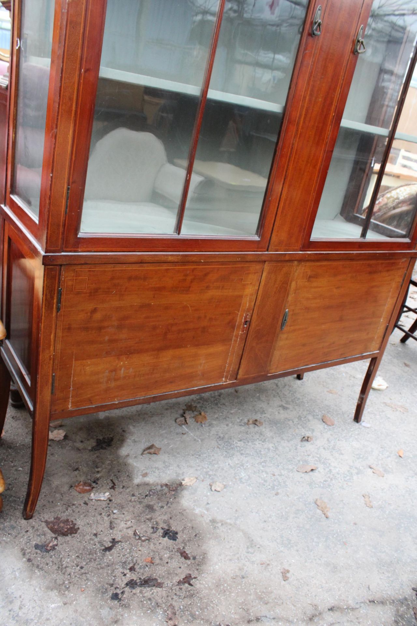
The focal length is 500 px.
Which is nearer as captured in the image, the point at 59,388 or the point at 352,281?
the point at 59,388

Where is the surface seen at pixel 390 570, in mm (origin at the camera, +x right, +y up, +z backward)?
(723, -1020, -1999)

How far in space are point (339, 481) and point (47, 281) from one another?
1714 millimetres

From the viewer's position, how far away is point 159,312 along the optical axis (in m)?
1.83

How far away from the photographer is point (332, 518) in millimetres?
2203

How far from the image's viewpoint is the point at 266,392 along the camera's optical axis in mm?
3119

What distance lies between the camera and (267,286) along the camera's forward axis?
2080 millimetres

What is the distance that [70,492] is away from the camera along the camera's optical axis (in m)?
2.04

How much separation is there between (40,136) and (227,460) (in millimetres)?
1646

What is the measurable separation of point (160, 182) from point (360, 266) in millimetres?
1120

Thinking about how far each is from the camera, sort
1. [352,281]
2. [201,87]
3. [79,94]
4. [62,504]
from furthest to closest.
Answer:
[352,281] → [62,504] → [201,87] → [79,94]

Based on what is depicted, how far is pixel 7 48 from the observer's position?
3455 mm

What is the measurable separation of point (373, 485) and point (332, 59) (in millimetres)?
1910

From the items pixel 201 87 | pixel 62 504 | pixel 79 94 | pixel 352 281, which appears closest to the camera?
pixel 79 94

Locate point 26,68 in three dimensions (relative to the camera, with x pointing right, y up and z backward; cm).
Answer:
(-59, 79, -163)

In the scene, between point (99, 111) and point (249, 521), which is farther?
point (249, 521)

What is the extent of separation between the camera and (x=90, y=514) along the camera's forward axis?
1964mm

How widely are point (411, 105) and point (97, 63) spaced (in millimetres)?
1447

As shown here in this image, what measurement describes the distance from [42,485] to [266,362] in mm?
1080

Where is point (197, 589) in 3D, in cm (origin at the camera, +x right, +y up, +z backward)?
(-4, -96, -174)

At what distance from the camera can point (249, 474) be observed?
2.37 metres

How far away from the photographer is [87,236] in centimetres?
154

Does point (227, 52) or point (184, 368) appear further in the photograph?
point (184, 368)
